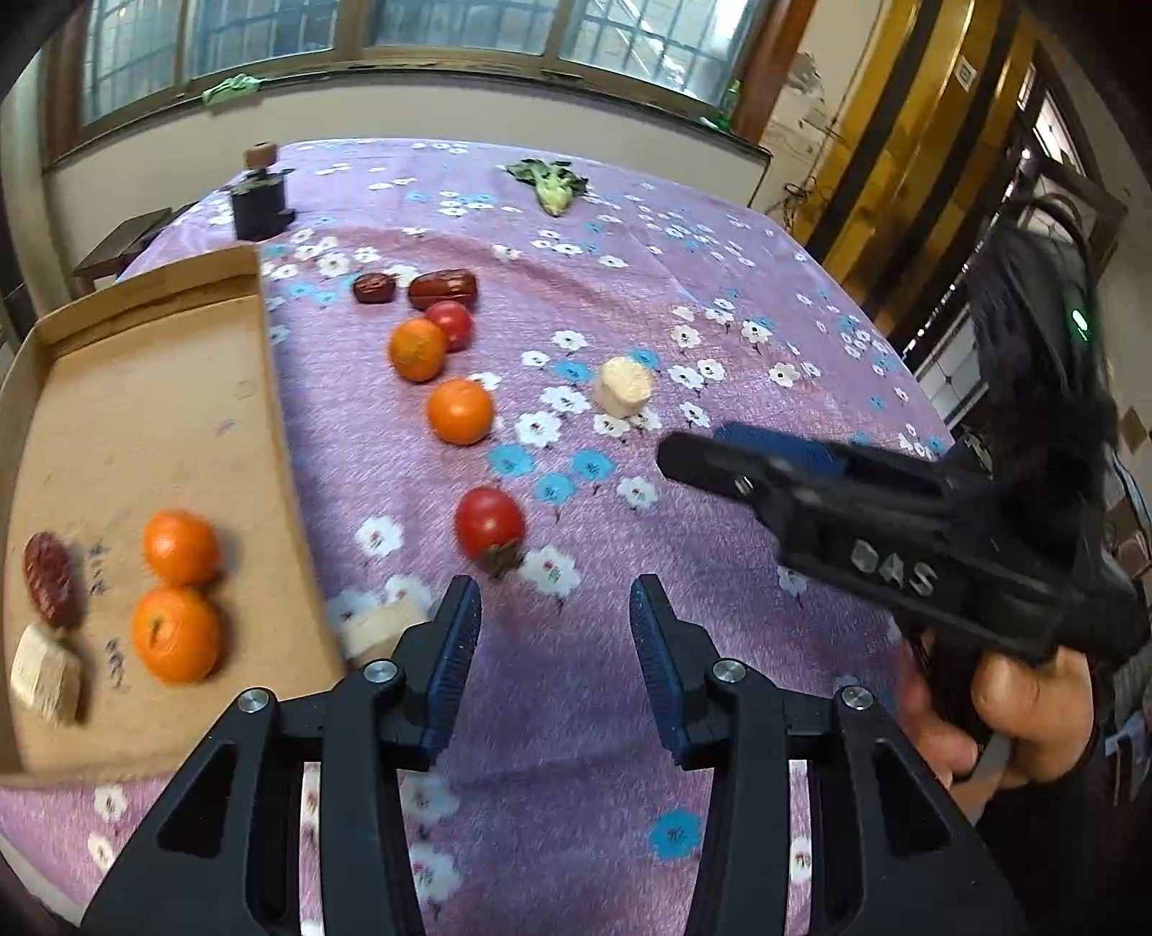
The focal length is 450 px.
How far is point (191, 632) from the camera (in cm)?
10.3
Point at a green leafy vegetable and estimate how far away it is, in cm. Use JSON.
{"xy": [551, 184], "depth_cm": 43.4}
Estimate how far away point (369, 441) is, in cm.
20.2
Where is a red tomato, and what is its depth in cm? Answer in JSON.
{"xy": [490, 526], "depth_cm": 16.2}
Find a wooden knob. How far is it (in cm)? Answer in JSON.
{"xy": [261, 156], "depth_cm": 24.9}
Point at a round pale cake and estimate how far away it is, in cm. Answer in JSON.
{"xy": [623, 387], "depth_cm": 23.6}
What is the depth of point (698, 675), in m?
0.076
